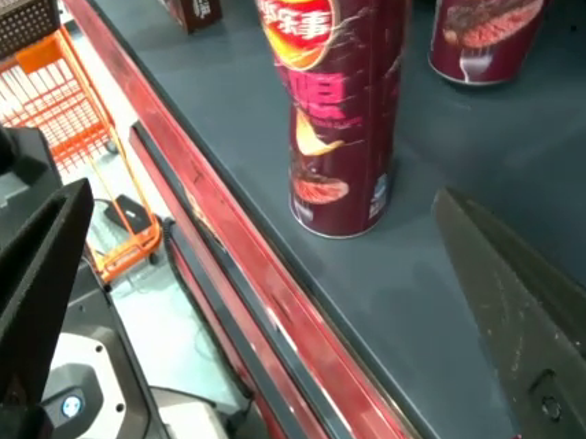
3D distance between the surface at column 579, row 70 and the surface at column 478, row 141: 0.11 m
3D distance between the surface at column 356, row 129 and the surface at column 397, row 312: 0.12 m
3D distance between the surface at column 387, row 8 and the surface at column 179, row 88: 0.27 m
